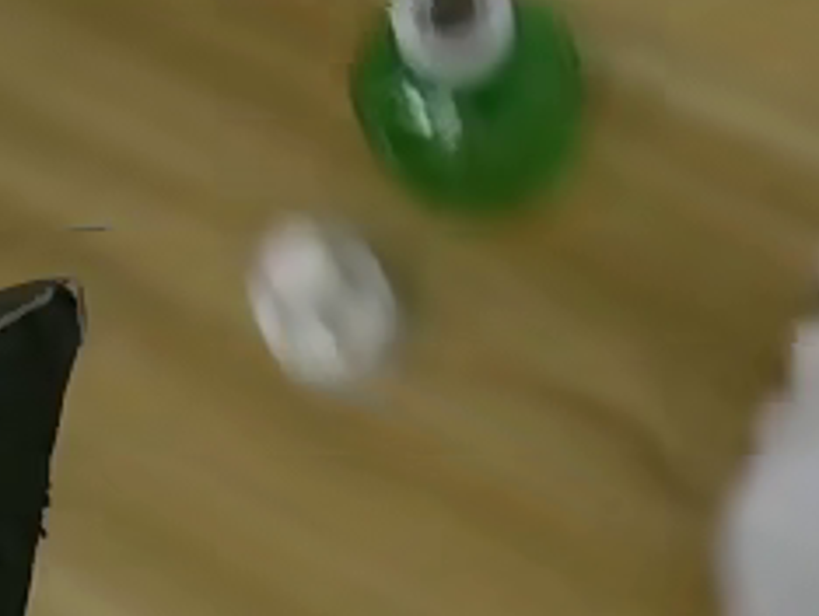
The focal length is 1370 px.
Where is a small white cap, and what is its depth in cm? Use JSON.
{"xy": [320, 295], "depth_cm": 25.3}
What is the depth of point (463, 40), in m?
0.228
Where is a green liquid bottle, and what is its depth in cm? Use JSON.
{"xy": [467, 71], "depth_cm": 23.2}
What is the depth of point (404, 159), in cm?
24.7
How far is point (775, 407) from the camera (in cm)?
26.0
